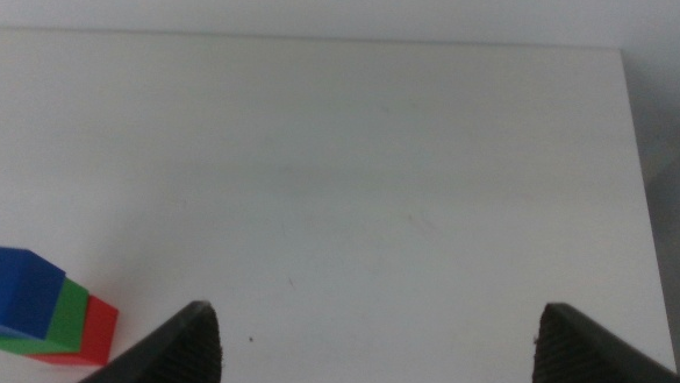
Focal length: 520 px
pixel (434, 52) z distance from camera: 60.4 cm.
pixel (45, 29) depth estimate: 64.3 cm.
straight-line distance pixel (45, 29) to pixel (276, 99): 30.6 cm.
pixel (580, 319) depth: 10.4 cm.
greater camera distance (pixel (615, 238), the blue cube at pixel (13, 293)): Pixel (615, 238).
